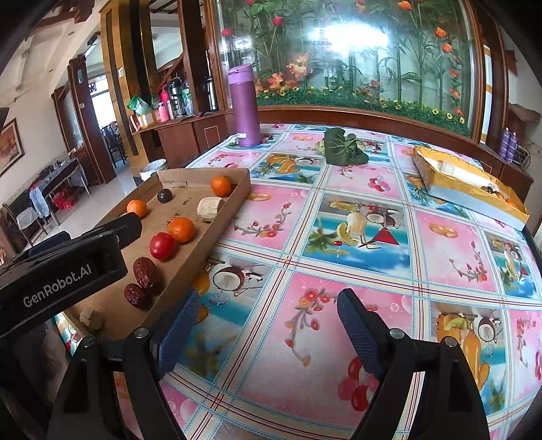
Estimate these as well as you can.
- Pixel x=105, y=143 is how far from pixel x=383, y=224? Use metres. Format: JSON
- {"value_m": 4.075}
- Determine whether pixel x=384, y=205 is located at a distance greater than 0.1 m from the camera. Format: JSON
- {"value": true}
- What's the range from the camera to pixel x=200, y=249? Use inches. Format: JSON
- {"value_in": 7.8}
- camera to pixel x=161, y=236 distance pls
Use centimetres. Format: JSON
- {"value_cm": 21.4}
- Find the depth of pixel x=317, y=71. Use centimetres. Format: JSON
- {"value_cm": 97.5}
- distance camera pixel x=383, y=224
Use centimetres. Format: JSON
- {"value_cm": 23.6}
